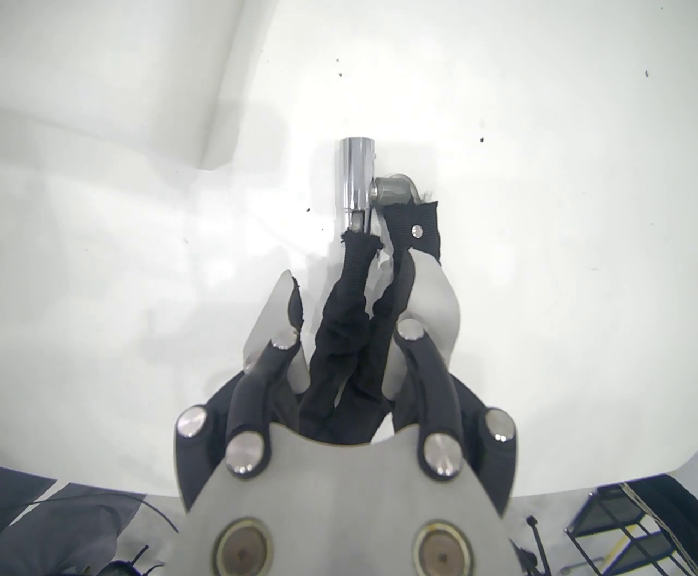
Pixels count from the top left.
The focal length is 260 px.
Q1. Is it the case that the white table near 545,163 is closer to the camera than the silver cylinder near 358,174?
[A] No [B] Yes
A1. A

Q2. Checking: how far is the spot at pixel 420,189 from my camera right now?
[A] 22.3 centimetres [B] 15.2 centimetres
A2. B

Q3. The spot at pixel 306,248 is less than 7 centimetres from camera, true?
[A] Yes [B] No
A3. B

